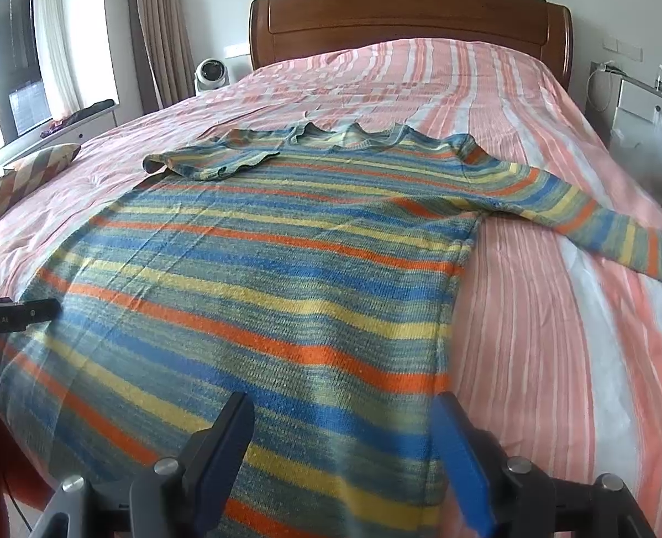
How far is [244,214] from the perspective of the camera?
26.5 cm

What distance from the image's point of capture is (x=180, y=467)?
6.5cm

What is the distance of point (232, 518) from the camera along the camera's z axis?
0.320ft

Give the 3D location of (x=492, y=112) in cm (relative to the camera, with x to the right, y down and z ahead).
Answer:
(34.9, -35.7, 63.3)

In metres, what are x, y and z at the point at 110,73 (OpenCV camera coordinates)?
(-1.521, -1.423, 1.698)

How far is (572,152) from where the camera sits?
394 millimetres

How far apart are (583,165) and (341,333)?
440 millimetres

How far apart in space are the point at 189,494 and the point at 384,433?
82 millimetres

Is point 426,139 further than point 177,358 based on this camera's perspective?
Yes

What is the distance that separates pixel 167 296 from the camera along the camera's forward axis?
0.630 ft

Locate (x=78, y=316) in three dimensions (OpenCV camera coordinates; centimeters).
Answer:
(-18.0, 2.7, 19.0)

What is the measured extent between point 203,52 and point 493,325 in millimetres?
2703

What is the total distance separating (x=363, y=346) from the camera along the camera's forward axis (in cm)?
15.1

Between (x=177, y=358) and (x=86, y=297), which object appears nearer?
(x=177, y=358)

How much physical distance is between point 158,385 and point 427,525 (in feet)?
0.44

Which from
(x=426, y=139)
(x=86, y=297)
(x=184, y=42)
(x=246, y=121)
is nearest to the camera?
(x=86, y=297)

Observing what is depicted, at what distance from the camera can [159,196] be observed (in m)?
0.33

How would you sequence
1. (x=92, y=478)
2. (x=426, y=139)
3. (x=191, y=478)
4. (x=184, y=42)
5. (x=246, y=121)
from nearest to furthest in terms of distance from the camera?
(x=191, y=478) → (x=92, y=478) → (x=426, y=139) → (x=246, y=121) → (x=184, y=42)

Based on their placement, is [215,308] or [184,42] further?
[184,42]

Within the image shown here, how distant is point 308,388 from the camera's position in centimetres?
13.6

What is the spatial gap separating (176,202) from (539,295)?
1.048 feet

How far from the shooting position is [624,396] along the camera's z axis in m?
0.12

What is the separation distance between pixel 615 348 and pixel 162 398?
0.25 metres
